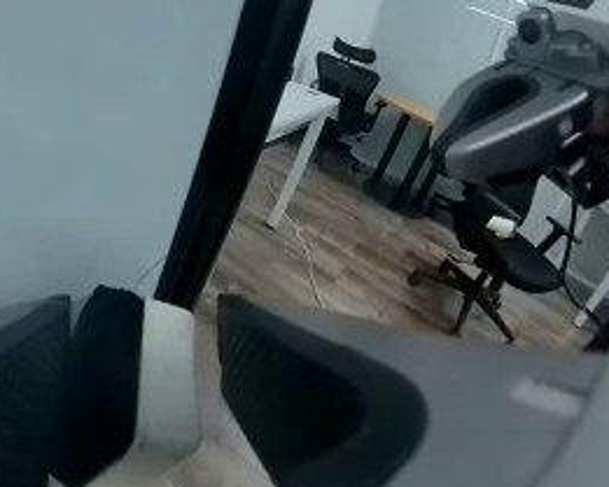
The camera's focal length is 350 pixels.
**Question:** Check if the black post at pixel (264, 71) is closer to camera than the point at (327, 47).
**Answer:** yes

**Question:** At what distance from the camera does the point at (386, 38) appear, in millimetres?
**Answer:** That's 3120 mm.

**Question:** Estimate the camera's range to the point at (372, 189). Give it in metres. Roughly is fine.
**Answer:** About 3.18 m from the camera.

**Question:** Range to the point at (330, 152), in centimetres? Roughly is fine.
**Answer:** Approximately 347 cm.

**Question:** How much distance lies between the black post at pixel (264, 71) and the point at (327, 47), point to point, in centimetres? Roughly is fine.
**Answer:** About 318 cm.

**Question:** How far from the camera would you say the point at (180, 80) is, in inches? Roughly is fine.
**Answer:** Approximately 4 in.

